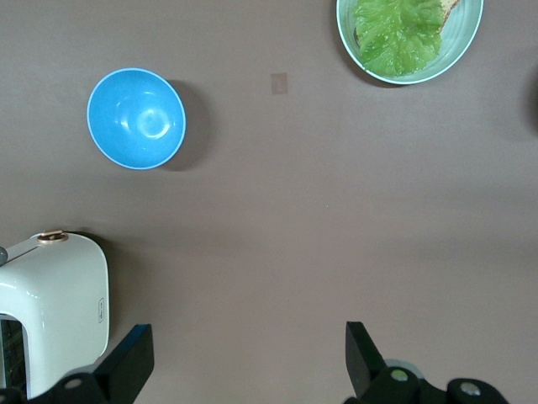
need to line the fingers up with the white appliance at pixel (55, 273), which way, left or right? left
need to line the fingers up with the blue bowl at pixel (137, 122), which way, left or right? left
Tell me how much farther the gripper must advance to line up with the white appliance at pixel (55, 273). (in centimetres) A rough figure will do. 26 cm
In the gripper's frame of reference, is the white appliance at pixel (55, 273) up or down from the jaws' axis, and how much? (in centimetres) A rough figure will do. 5 cm down
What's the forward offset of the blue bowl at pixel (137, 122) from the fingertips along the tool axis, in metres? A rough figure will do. 0.34 m
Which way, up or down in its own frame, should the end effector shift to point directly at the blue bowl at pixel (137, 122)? up
